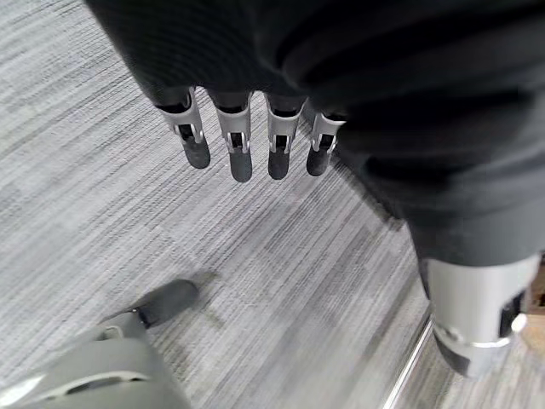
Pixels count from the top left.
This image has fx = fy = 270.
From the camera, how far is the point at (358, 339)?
About 57.4 cm
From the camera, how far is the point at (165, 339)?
About 49.6 cm
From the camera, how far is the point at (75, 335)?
About 45.7 cm
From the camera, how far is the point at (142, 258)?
About 51.3 cm
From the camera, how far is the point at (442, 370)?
About 59.4 cm
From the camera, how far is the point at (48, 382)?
About 19.3 cm
